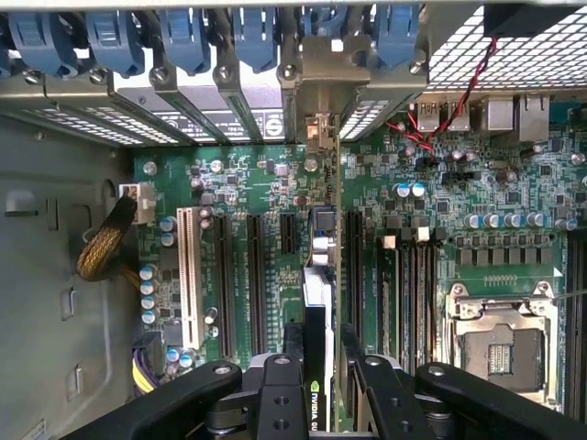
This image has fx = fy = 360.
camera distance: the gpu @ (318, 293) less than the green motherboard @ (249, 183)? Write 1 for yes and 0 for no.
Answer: 1
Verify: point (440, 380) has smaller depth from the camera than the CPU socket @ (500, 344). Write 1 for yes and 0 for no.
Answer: 1
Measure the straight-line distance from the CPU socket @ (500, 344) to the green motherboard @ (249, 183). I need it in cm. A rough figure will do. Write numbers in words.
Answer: nineteen centimetres
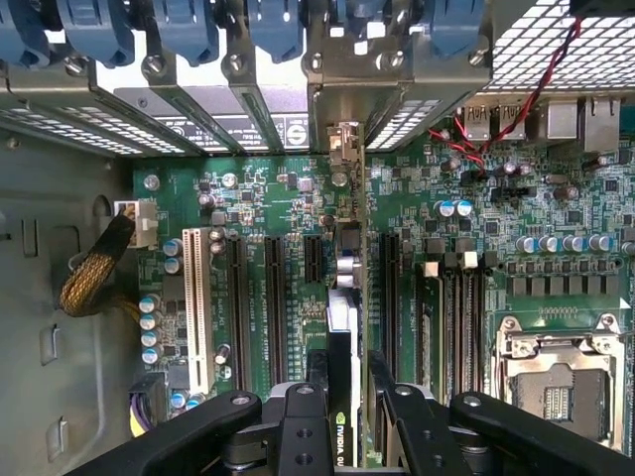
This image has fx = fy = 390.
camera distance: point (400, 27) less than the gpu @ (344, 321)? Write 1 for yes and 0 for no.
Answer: 1
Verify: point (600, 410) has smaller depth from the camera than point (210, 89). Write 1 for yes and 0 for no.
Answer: 0
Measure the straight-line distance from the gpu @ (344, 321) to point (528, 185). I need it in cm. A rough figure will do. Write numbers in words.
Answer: thirteen centimetres
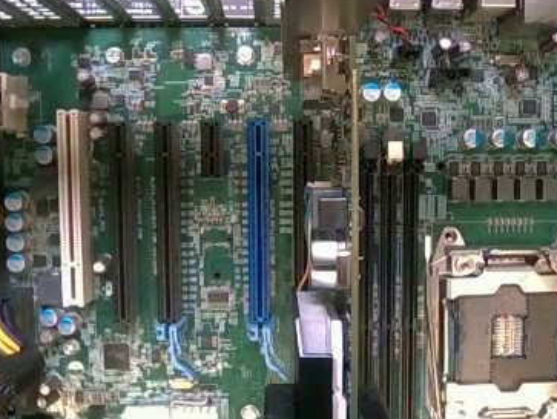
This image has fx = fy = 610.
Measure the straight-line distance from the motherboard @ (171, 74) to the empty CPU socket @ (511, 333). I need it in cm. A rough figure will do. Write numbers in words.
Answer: nineteen centimetres
